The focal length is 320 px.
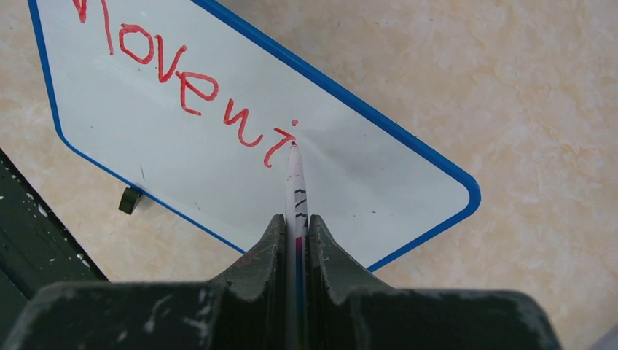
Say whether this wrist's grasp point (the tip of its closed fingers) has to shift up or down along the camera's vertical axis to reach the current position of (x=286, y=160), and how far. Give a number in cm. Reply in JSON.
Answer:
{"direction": "up", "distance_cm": 3.2}

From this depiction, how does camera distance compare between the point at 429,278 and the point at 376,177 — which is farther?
the point at 429,278

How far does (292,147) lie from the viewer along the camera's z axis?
0.604ft

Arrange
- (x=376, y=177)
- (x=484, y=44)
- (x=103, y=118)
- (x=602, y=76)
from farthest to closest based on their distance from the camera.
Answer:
(x=602, y=76), (x=484, y=44), (x=103, y=118), (x=376, y=177)

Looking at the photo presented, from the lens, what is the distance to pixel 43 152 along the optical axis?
31.2cm

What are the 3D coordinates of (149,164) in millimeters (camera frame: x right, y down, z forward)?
(-136, -11, 268)

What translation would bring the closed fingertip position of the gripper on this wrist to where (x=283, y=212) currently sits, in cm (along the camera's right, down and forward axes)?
(-1.7, 0.8, 10.6)

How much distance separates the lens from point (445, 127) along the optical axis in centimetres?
37.2

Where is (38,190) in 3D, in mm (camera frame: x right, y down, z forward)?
(-272, 13, 313)

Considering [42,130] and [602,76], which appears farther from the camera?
[602,76]

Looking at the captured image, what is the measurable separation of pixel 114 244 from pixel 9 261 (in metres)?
0.098

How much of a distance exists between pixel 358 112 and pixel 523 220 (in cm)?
34.2

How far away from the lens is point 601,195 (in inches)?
16.03

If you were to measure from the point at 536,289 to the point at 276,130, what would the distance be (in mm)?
411

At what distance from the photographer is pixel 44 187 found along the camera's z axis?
1.029 feet

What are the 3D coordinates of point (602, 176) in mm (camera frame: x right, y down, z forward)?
(382, -2, 406)

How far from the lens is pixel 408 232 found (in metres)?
0.226

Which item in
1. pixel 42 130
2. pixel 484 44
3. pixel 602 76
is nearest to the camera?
pixel 42 130

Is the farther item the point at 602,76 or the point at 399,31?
the point at 602,76

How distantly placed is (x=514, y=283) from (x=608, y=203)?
166mm

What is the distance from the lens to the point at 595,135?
1.318 feet

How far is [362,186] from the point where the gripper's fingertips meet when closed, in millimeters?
72

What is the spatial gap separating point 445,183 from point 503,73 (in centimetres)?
28.3

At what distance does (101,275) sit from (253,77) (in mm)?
286

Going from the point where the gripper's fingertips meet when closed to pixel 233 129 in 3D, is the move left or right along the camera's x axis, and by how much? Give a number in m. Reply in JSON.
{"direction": "left", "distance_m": 0.047}

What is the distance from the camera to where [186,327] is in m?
0.031

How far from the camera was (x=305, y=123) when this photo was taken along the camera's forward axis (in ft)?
0.613
